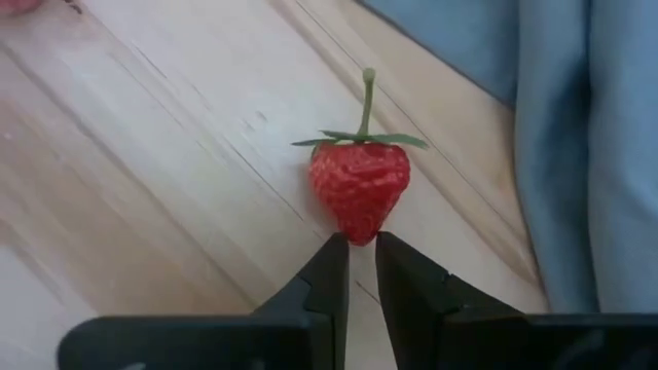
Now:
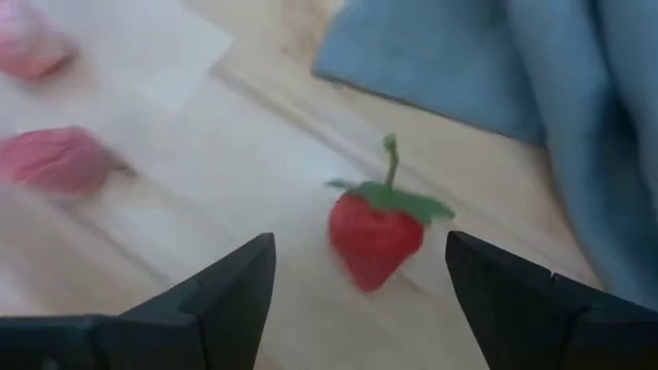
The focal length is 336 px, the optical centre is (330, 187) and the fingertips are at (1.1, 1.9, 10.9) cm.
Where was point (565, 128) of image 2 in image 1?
[535, 89]
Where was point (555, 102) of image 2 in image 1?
[535, 59]
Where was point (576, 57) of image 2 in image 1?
[565, 17]
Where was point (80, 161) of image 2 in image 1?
out of view
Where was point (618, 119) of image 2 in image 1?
[580, 90]
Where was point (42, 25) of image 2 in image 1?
out of view
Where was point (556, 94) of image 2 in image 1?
[538, 51]
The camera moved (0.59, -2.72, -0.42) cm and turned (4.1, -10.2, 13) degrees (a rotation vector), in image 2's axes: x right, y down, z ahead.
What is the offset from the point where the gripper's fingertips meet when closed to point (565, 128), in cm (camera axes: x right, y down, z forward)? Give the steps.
Match in image 1: (535, 89)
Lens distortion: small
With the camera's turn undone = (535, 89) rotated by (-4.1, 10.2, -13) degrees = (591, 49)
Parallax in y = 49 − 128 = -79 px
Pixels from centre = 49 − 187 = -138 px
Depth = (focal length × move down − pixels from centre × move ahead) / parallax = (336 × (-2.72) − (-138) × (-0.42)) / (-79) = (-913.92 − 57.96) / (-79) = -971.88 / (-79) = 12.3 cm
Right of the camera = (x − centre x) × depth / focal length = (565 − 330) × 12.3 / 336 = 8.6 cm
Down from the camera = (y − centre y) × depth / focal length = (128 − 187) × 12.3 / 336 = -2.2 cm
From the fingertips = (right, down, depth) − fingertips = (8.6, -2.2, 12.3) − (1.1, 1.9, 10.9) = (7.5, -4.1, 1.4) cm
Between the fingers? no
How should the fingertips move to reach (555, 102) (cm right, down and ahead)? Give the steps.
Match in image 1: (535, 59)
Lens distortion: small
With the camera's turn undone = (535, 59) rotated by (-4.1, 10.2, -13) degrees = (582, 18)
Parallax in y = 18 − 102 = -84 px
Pixels from centre = 18 − 187 = -169 px
Depth = (focal length × move down − pixels from centre × move ahead) / parallax = (336 × (-2.72) − (-169) × (-0.42)) / (-84) = (-913.92 − 70.98) / (-84) = -984.9 / (-84) = 11.7 cm
Right of the camera ≈ 8.0 cm
Down from the camera ≈ -3.0 cm
From the fingertips = (right, down, depth) − fingertips = (8.0, -3.0, 11.7) − (1.1, 1.9, 10.9) = (6.9, -4.9, 0.8) cm
Between the fingers? no
